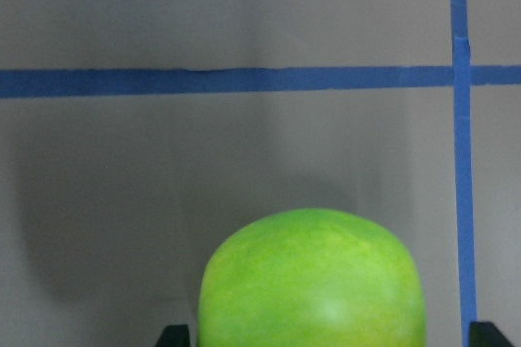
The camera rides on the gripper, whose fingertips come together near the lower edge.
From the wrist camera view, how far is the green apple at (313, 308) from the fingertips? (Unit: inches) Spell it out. One inch.
